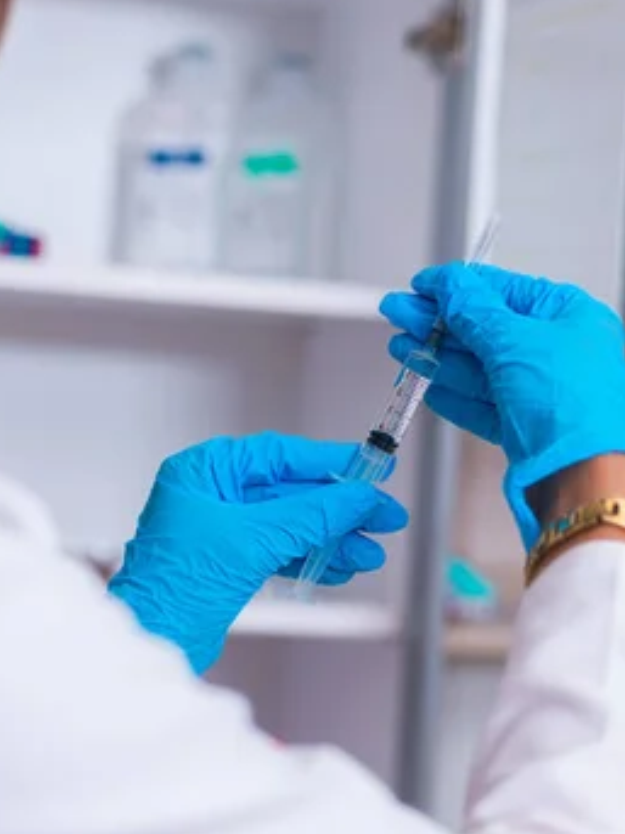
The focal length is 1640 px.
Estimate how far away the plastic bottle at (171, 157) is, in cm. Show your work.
Edge pixels: (182, 44), (161, 268)
Physical span ≈ 22.8 cm
Span in pixels = √((182 - 161)² + (268 - 44)²) = 225 px
Distance = focal length · physical span / span in pixels = 1640 · 22.8 / 225 = 166.2 cm
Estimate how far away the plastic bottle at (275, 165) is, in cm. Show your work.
Edge pixels: (284, 53), (274, 277)
Physical span ≈ 22.9 cm
Span in pixels = √((284 - 274)² + (277 - 53)²) = 224 px
Distance = focal length · physical span / span in pixels = 1640 · 22.9 / 224 = 167.7 cm
